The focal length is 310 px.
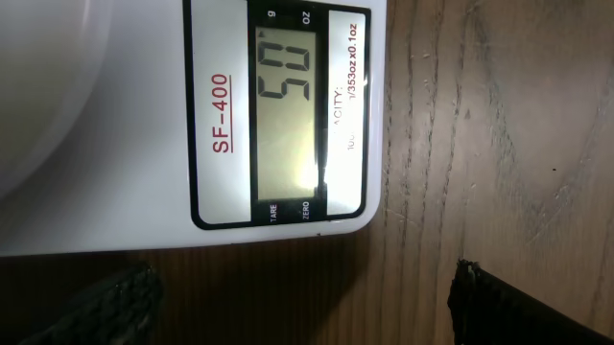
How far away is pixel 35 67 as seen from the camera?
0.072 metres

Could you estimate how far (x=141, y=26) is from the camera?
3.24 inches

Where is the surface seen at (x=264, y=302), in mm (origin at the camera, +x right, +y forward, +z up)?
(-18, 122, -51)

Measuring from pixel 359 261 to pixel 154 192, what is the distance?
0.265 feet

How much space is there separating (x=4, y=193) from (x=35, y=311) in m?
0.057

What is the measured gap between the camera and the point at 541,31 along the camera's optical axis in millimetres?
127

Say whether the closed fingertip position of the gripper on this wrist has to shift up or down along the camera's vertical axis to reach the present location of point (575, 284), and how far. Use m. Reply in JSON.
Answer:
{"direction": "down", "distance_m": 0.019}

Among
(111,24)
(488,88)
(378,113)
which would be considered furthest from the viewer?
(488,88)

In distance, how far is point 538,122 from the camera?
0.434 ft

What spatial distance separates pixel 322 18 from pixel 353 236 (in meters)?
0.080

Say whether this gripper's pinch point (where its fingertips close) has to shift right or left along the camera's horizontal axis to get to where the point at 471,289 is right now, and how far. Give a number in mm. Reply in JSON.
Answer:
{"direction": "right", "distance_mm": 48}

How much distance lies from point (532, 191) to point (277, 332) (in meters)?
0.125

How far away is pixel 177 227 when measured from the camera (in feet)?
0.298

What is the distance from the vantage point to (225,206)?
0.094 metres

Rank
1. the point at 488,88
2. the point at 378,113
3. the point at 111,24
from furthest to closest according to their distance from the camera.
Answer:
the point at 488,88 → the point at 378,113 → the point at 111,24

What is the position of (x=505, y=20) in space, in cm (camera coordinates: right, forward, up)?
(7.9, 12.4, 6.1)

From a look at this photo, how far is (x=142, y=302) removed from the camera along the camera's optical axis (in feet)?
0.295

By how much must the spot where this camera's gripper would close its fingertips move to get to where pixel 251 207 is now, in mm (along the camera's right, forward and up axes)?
(-17, 1, 23)

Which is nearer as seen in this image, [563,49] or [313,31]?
[313,31]

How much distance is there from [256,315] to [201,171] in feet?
0.217

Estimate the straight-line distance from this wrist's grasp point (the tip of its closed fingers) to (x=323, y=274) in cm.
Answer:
3.1

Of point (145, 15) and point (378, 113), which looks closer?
point (145, 15)

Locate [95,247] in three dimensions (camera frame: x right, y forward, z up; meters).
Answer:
(-0.061, 0.088, -0.021)

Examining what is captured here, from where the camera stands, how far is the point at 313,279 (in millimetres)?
124

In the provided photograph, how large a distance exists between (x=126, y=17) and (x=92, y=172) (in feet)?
0.139

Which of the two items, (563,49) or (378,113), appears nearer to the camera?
(378,113)

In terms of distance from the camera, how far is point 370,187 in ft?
0.351
